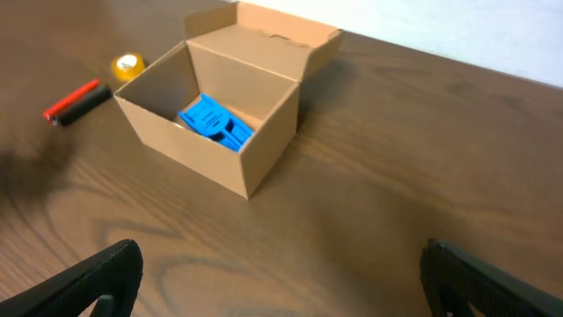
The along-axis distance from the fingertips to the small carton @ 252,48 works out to 38.2 centimetres.
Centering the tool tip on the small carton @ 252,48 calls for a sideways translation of 4.2 centimetres to the left.
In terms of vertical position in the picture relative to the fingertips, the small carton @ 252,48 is further up.
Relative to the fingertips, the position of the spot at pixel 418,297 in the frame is lower.
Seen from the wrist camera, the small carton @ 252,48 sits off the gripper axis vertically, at 4.1 centimetres up.
